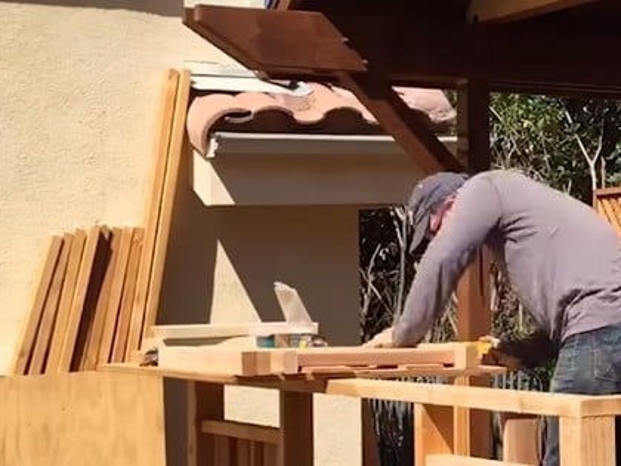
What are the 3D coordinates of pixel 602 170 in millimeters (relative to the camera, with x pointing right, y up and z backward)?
(2915, 620, -15329)

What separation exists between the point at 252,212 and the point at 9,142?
1104 mm

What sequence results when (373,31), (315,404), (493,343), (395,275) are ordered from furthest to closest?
(395,275) > (315,404) > (373,31) > (493,343)

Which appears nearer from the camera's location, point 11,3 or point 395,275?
point 11,3

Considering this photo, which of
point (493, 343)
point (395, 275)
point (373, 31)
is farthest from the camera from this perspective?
point (395, 275)

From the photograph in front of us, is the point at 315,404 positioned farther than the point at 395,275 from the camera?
No

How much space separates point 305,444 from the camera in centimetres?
487

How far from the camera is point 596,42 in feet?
21.1

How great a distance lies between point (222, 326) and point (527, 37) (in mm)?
1715

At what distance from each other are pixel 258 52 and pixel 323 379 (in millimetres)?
1550

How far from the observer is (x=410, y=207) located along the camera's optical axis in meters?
4.67

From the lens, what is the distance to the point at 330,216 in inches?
272

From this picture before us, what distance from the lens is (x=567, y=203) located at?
4.49 meters

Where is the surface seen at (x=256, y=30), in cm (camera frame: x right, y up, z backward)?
(-19, 73, -551)

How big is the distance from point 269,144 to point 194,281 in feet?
2.35

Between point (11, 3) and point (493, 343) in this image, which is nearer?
point (493, 343)

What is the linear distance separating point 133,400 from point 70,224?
2.57 feet

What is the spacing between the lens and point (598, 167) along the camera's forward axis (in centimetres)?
1556

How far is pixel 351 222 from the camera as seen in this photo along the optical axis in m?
6.98

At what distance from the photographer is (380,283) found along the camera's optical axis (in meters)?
15.3

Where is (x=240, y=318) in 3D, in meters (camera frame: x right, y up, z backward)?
(-0.31, -0.38, -6.74)

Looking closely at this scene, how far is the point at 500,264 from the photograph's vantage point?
4.62m

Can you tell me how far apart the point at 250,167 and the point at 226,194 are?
156 mm
